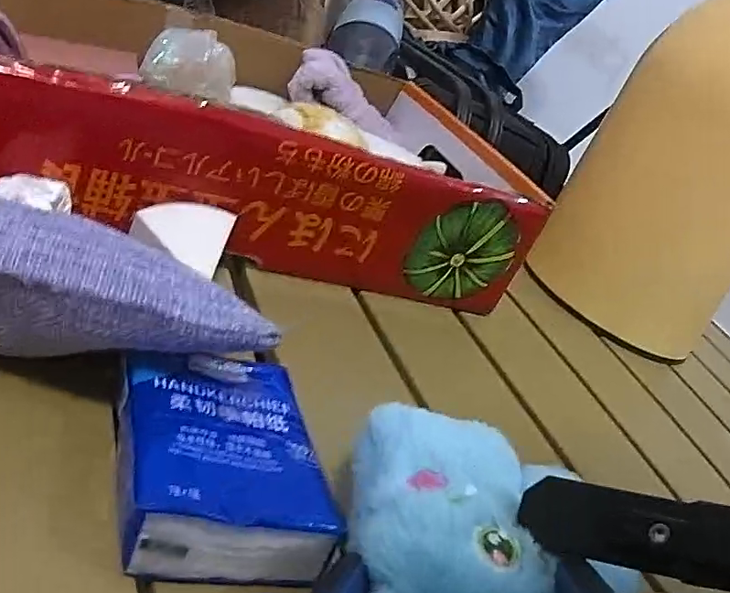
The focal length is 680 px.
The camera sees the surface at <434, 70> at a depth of 608 millimetres.
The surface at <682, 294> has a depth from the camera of 407 millimetres.
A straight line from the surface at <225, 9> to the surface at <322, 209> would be 401 millimetres long.
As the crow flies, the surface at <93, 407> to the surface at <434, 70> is 499 millimetres.
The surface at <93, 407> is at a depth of 194 millimetres.
